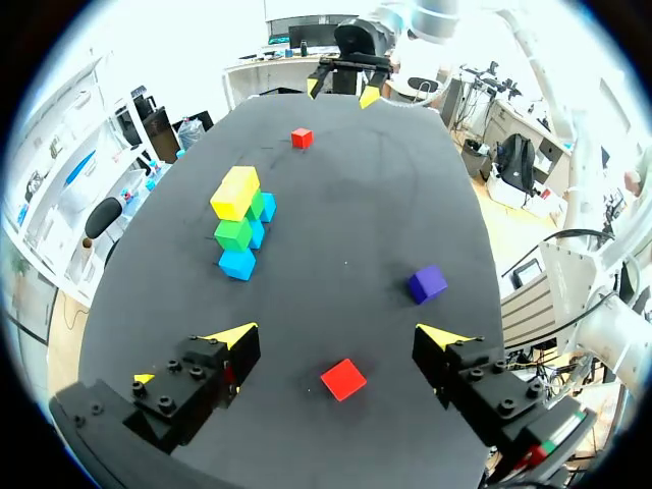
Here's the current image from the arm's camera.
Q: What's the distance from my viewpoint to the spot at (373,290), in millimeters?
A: roughly 240 mm
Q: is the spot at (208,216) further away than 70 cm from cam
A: no
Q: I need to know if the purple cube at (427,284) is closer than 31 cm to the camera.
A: yes
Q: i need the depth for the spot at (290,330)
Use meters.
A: roughly 0.213 m
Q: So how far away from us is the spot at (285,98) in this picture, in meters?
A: roughly 0.589 m
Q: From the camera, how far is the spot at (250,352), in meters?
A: roughly 0.089 m
